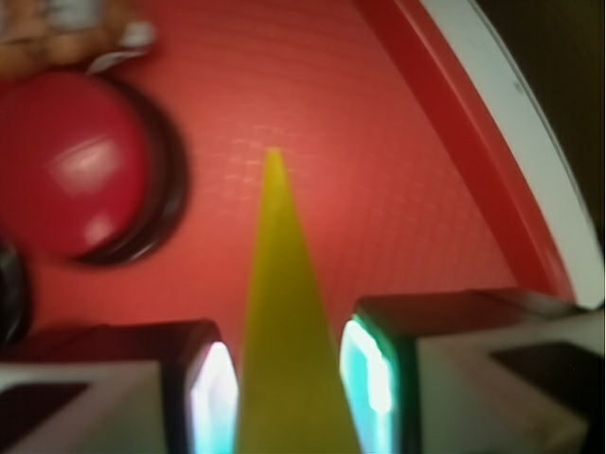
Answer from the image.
> Tell me whether the spot at <163, 255> is closer to the camera than the spot at <34, 189>.
no
> Need depth of the spot at <360, 218> from the camera. Use a full sentence.
Measured from the camera, the spot at <360, 218> is 14.9 centimeters away.
> Not the pixel distance, the real one: how far is the spot at <360, 218> from the spot at <120, 271>? Use a full sentence.
From the spot at <360, 218> to the spot at <120, 271> it is 11.9 centimeters.
> What's the camera's distance to the spot at <115, 290>? Use a full sentence.
In this image, the depth of the spot at <115, 290> is roughly 15.0 centimeters.
> How far away from the viewer does the spot at <120, 271> sit? Use a full sentence.
The distance between the lens and the spot at <120, 271> is 14.9 centimeters.
